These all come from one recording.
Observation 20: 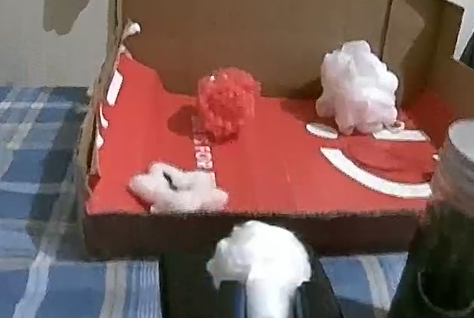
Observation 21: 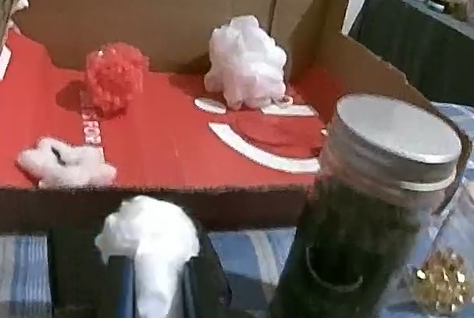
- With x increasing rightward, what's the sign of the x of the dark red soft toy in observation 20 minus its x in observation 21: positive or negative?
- Positive
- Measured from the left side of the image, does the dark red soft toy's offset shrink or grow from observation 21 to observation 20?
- Grow
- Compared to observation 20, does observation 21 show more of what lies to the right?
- Yes
